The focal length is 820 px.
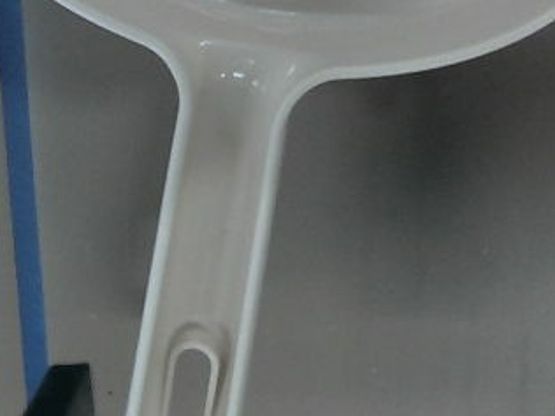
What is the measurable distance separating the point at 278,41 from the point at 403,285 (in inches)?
4.10

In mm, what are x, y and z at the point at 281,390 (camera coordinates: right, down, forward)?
(2, 70, 320)

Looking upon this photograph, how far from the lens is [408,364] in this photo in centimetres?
31.4

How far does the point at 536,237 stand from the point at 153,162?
0.463ft

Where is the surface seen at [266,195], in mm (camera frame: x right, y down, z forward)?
(-3, -3, 229)

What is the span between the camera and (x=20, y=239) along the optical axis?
307mm

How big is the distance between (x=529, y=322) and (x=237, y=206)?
137 millimetres

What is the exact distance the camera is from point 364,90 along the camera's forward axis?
0.29 meters

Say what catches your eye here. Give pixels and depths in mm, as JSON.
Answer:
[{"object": "dustpan handle", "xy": [211, 285], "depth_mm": 230}]

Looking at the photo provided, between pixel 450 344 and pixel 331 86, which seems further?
pixel 450 344

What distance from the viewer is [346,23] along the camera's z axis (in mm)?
275

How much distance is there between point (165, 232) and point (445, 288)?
0.12 m

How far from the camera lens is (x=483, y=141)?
11.41 inches

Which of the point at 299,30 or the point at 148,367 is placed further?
the point at 299,30

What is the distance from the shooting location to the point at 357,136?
0.956 feet

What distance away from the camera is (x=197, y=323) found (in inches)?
9.05

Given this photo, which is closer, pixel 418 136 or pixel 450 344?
pixel 418 136

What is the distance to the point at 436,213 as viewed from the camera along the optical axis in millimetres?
298
